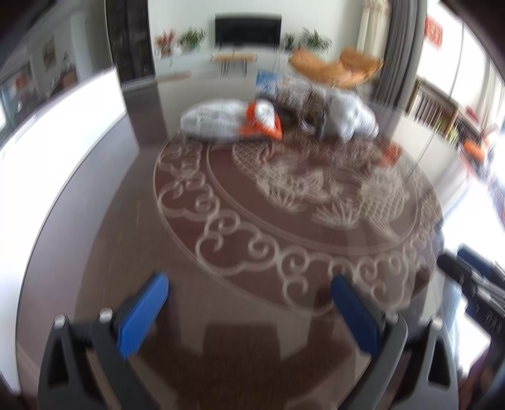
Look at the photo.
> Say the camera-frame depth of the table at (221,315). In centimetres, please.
10.4
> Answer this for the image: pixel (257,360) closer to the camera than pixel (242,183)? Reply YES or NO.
YES
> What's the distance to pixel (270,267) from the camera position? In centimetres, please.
12.3
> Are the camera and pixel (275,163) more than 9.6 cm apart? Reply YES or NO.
YES
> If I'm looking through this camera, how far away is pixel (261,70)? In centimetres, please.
200.9
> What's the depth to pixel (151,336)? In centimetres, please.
9.2
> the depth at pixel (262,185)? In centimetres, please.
16.5
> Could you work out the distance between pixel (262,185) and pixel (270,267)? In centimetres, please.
7.3
